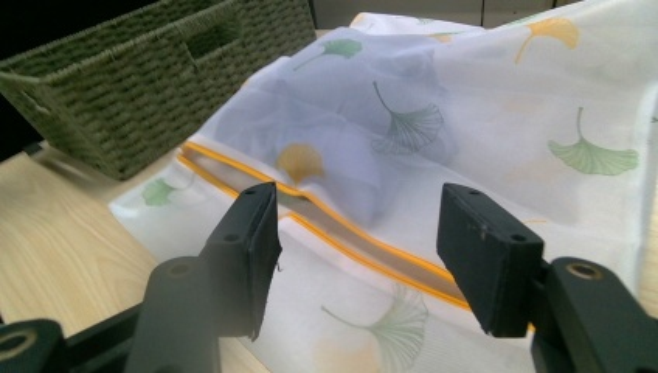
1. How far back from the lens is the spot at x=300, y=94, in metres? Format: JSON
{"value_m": 0.282}
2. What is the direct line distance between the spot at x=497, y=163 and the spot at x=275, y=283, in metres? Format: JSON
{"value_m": 0.172}
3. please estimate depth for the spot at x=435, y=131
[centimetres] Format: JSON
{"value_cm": 24.9}
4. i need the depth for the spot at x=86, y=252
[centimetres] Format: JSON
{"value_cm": 29.8}
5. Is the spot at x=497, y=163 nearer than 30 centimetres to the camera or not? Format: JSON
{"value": true}
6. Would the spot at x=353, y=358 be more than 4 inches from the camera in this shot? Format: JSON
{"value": true}
